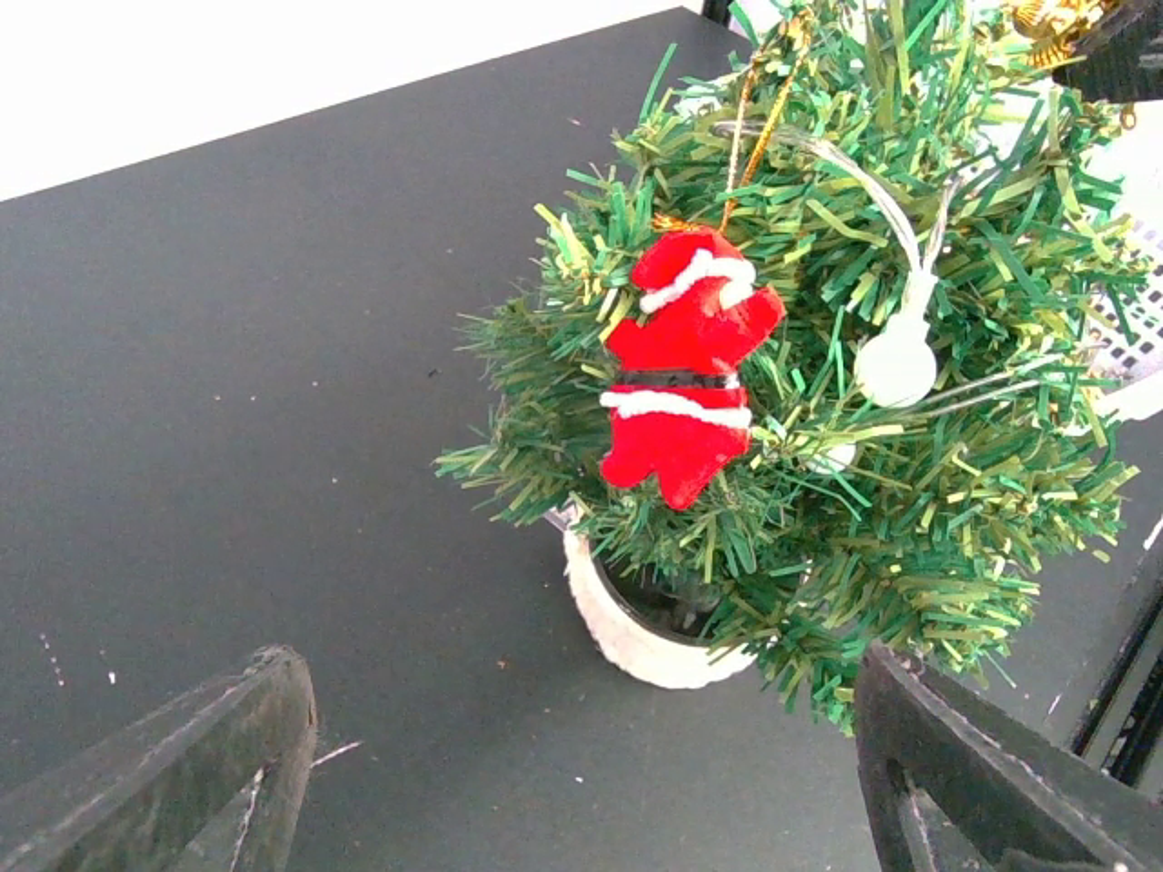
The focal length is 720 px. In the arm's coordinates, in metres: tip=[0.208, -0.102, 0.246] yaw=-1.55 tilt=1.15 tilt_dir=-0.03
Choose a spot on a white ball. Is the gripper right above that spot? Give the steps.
White ball: pixel (894, 364)
Going straight down, the gripper lands: below the image
Error right in the image ≈ 0.059 m
Error up in the image ≈ 0.065 m
Image right, in the arm's axes = (cos(yaw), sin(yaw)) = (cos(-1.55), sin(-1.55)) = (0.021, -1.000)
Image up, in the arm's axes = (-sin(yaw), cos(yaw)) = (1.000, 0.021)
Move = error right × image right + error up × image up = 0.059 × (0.021, -1.000) + 0.065 × (1.000, 0.021) = (0.066, -0.058) m
New position = tip + move = (0.208, -0.102) + (0.066, -0.058) = (0.274, -0.160) m
Length of the move = √(0.066² + (-0.058)²) = 0.088 m
Lined up (within 0.02 m)? 0.088 ≥ 0.02, so no
